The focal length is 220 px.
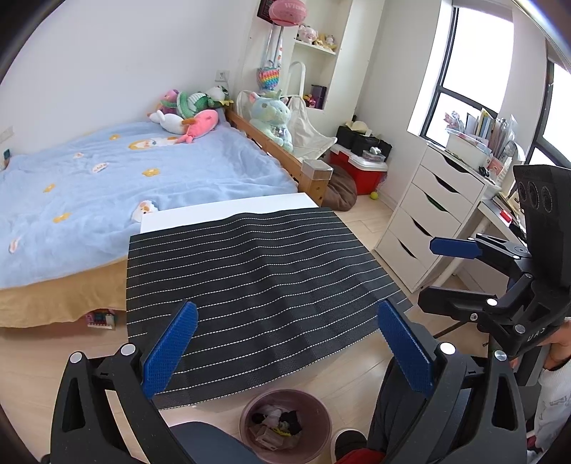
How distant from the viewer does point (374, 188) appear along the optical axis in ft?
5.622

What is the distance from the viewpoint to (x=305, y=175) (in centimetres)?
57.1

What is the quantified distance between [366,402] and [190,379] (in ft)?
2.267

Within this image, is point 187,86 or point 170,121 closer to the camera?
point 170,121

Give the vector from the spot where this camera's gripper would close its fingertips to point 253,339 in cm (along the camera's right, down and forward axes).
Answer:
(-4.3, 8.6, 12.1)

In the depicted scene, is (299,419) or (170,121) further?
(170,121)

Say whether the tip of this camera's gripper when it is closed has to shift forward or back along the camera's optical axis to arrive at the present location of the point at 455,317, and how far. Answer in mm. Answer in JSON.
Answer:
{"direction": "back", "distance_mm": 33}

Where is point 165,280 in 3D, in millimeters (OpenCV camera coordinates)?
(-181, 56, 286)

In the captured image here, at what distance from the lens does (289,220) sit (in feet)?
1.467

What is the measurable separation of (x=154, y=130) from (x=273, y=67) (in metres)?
0.808

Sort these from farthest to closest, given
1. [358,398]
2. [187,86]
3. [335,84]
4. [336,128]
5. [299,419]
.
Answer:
[336,128] → [335,84] → [187,86] → [358,398] → [299,419]

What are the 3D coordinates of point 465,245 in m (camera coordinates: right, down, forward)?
(0.177, 0.003, 0.167)

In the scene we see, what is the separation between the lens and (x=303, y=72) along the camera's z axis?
1.179m

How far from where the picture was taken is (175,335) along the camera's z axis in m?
0.082

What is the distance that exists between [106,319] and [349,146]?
1862mm

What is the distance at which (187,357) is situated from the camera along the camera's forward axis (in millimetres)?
213

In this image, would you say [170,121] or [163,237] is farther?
[170,121]

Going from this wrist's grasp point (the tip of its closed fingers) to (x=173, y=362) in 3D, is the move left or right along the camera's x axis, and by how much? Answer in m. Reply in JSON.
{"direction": "left", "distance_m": 0.049}

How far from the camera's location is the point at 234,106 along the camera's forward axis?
1.170 m

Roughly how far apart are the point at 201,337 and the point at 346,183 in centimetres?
147.9

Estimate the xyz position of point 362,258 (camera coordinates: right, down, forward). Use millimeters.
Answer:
(143, 31, 403)

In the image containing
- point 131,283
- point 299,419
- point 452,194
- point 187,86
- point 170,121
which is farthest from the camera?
point 187,86

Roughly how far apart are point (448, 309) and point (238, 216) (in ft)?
1.259

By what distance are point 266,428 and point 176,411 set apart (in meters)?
0.282

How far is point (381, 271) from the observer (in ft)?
1.272

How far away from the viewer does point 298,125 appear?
1371 millimetres

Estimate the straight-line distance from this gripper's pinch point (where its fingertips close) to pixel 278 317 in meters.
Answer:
0.164
